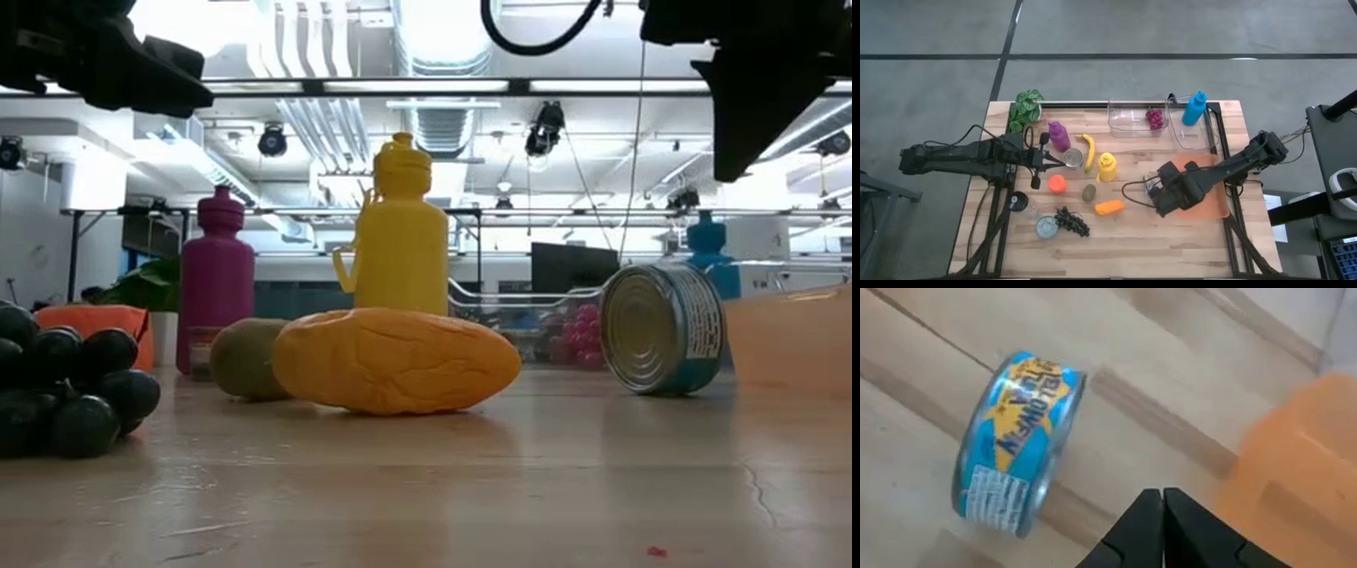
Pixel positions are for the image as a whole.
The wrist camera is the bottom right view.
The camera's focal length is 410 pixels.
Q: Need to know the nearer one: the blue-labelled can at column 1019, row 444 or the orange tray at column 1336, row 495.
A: The blue-labelled can.
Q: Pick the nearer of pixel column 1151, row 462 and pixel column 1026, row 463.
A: Pixel column 1026, row 463.
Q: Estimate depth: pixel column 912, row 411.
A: 0.239 metres.
